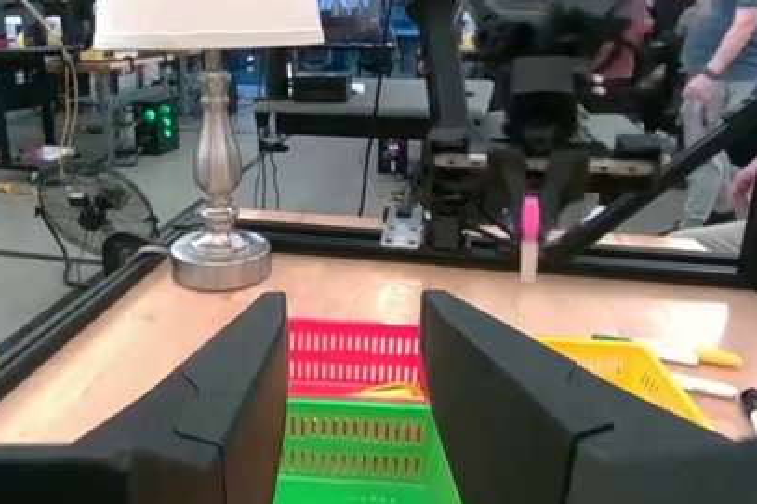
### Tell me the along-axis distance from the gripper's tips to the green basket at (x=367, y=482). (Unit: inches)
9

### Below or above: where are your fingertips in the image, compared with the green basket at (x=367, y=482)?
Above

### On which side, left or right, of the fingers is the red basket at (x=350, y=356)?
right

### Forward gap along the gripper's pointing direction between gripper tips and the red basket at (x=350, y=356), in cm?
36

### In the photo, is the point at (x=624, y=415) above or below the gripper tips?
Below

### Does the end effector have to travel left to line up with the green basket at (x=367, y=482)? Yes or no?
No

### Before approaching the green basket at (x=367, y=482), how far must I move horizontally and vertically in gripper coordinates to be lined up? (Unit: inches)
right 2, down 10

